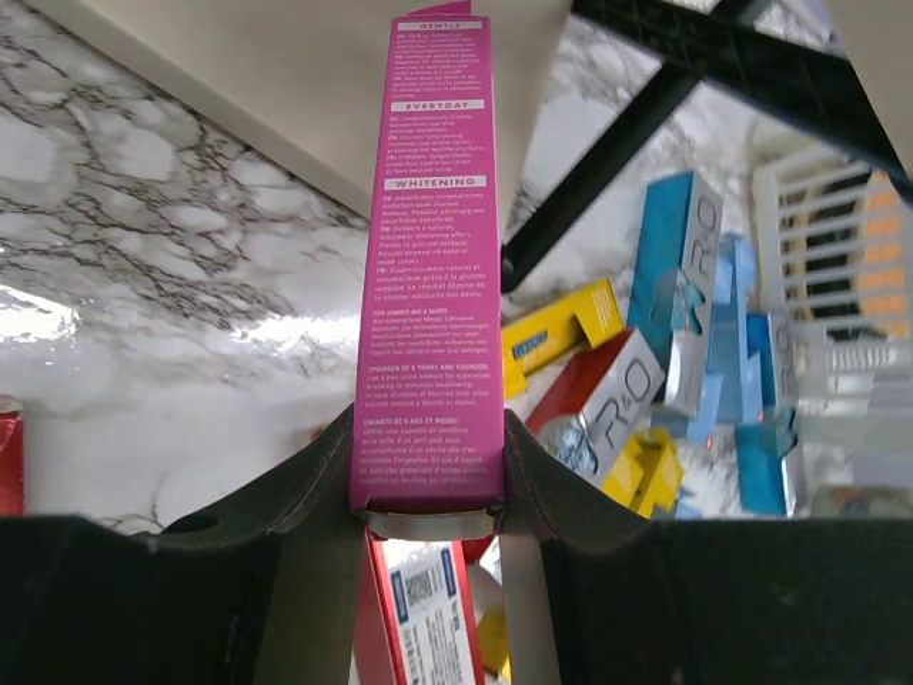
[request] Of the two, the blue box located at x=682, y=213 and the pink box located at x=430, y=396, which is closest to the camera?
[reply] the pink box
[request] gripper aperture needed for the blue box located at x=682, y=213? Measure in centimetres.
[reply] about 6 centimetres
